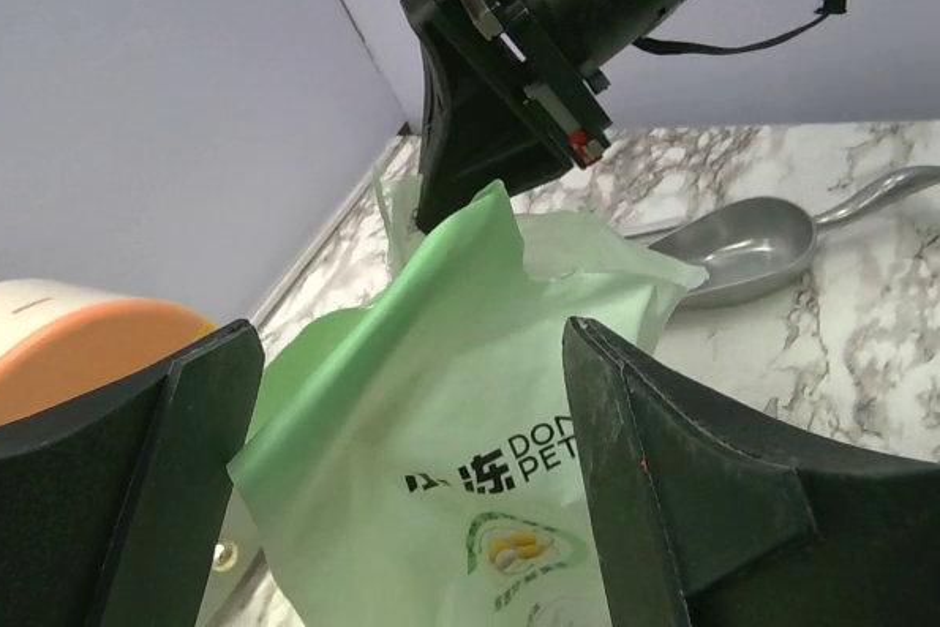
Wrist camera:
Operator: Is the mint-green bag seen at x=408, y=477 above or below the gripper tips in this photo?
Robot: In the photo, the mint-green bag seen at x=408, y=477 is below the gripper tips.
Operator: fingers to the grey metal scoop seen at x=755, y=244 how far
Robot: Around 433 millimeters, I'd say.
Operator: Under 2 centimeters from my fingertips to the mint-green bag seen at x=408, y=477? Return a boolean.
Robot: false
